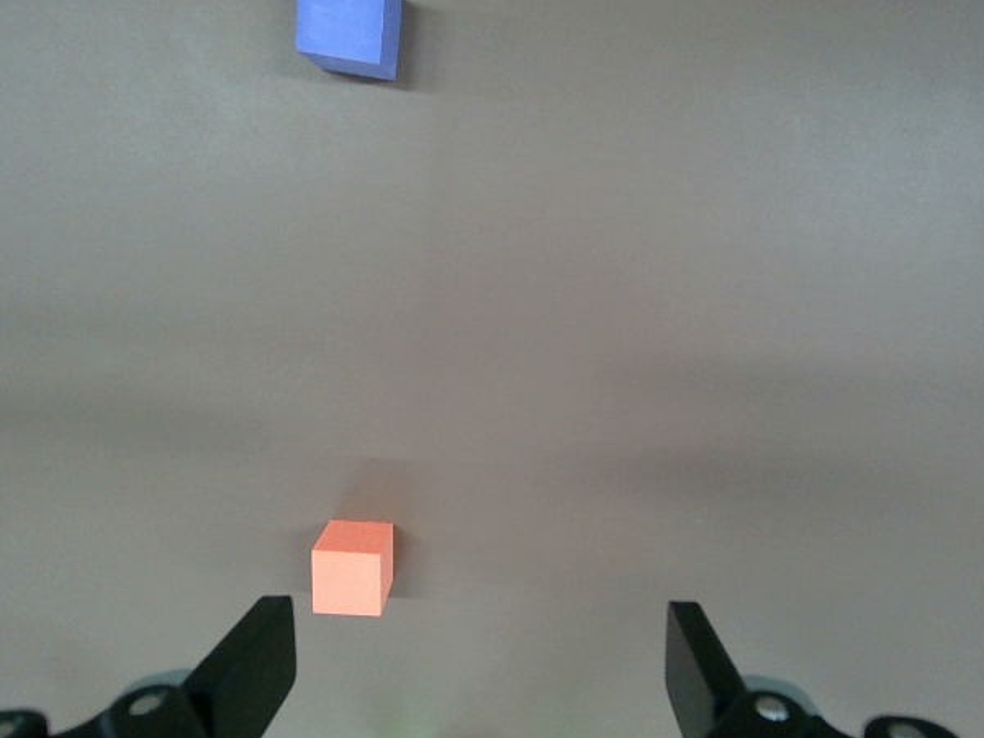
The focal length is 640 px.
- lateral and vertical TCP move to the blue block at <347, 31> (centimetres): 11.2 to the left, 27.1 up
- remaining stroke from fingertips to the blue block at <347, 31> (centimetres): 31.0
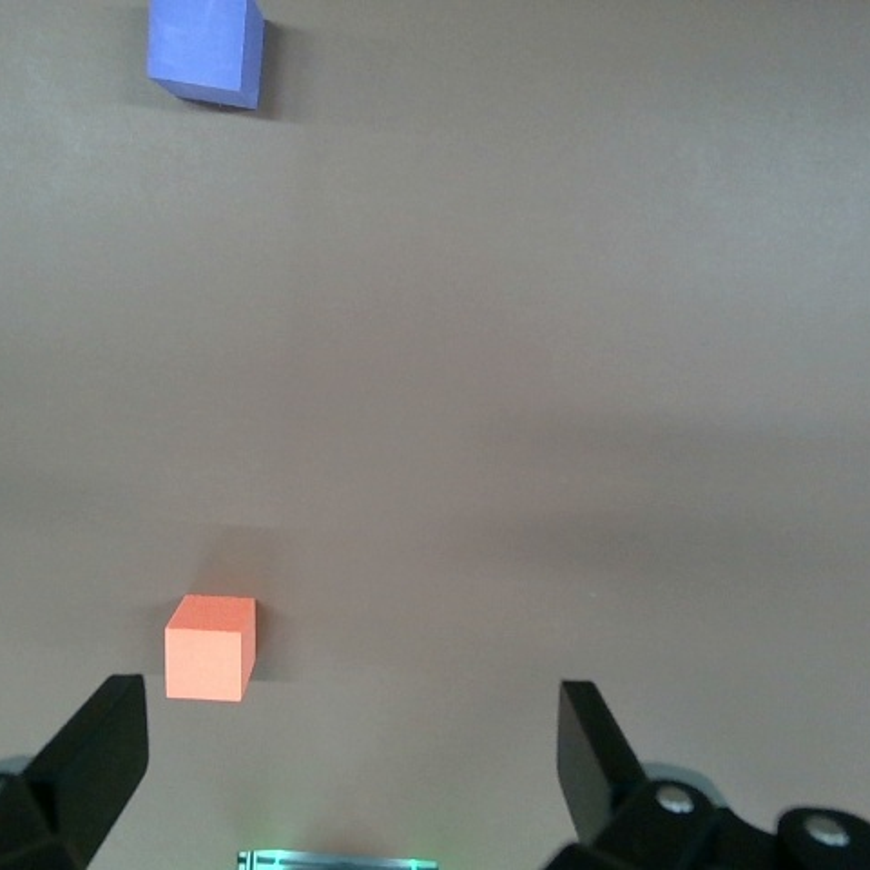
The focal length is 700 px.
- lateral and vertical TCP move to the blue block at <205, 53> (centimetres): 11.3 to the left, 26.9 up
- remaining stroke from fingertips to the orange block at <209, 638> (centimetres): 37.4
